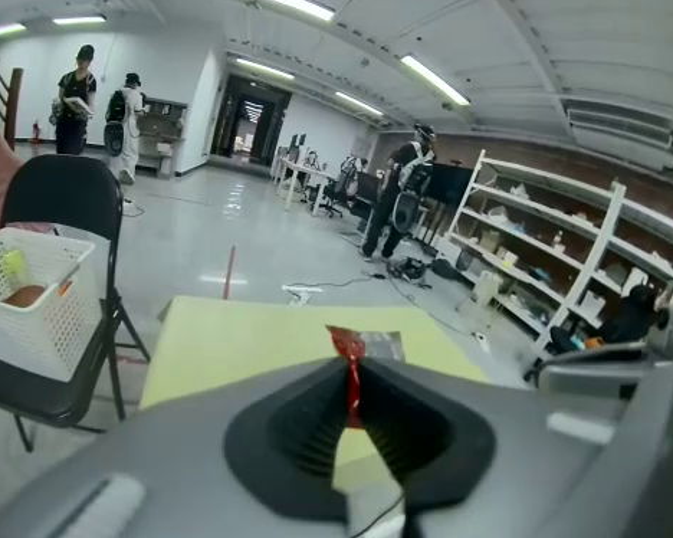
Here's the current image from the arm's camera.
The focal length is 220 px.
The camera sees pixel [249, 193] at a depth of 3.59 metres.
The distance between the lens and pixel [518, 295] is 2.49 metres.
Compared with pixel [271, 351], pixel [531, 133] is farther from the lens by 1.72 metres.
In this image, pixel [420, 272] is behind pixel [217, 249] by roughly 0.73 metres.
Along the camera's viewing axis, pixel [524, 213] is 2.47 metres out.
